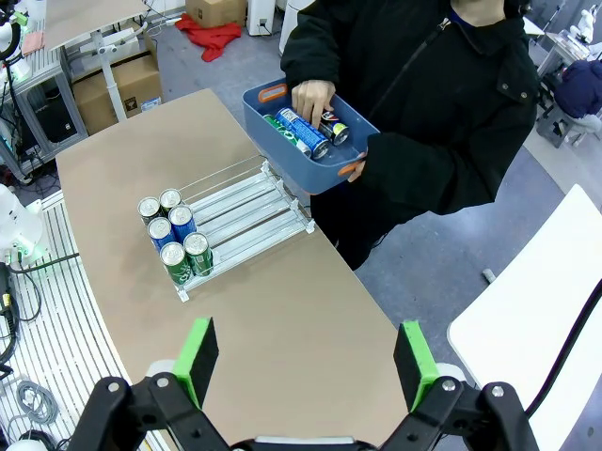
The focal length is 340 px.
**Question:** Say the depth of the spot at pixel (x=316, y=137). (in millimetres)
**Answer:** Depth: 671 millimetres.

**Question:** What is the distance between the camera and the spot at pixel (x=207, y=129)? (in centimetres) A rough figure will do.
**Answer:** It's about 101 centimetres away.

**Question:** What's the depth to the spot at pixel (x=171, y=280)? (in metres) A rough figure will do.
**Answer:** Roughly 0.77 metres.

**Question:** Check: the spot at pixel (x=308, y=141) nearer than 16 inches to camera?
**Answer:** No.

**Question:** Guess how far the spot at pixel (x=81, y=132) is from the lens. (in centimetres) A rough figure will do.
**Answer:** Approximately 175 centimetres.

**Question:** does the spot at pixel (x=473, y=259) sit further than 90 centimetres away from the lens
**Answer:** Yes.

